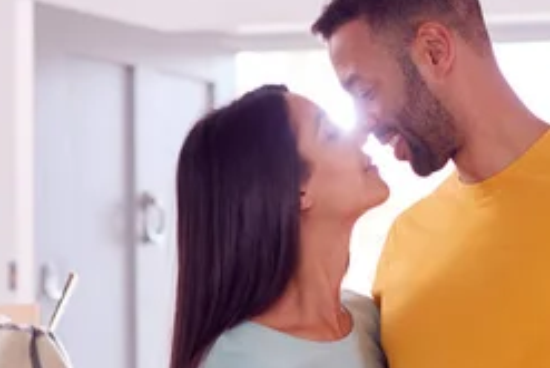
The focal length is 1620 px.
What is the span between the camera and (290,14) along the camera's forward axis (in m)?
4.87

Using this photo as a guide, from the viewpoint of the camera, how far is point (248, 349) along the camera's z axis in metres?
1.69

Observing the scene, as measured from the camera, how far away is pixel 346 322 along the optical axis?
1.81 meters

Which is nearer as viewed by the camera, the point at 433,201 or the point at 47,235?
the point at 433,201

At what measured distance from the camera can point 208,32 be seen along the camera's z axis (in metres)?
5.00

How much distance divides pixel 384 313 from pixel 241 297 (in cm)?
18

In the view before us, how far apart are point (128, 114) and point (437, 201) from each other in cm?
296

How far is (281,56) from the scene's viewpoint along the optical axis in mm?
8037

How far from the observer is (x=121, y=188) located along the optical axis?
474 centimetres

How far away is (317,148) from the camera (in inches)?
70.3

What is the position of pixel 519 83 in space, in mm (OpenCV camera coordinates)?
(1038, -424, 6879)

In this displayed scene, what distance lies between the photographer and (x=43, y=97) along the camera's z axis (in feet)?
14.5

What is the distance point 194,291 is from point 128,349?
3.02 m

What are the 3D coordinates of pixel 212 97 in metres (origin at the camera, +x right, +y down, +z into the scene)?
(-0.19, -0.27, 5.05)

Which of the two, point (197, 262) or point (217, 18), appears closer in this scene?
point (197, 262)

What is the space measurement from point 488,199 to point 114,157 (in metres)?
3.04

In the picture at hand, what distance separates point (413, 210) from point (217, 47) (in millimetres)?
3190

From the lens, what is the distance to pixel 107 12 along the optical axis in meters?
5.02

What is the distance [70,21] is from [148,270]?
0.80 meters

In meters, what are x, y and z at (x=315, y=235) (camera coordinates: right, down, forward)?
(0.04, 0.06, 1.79)

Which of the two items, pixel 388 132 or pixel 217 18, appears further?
pixel 217 18
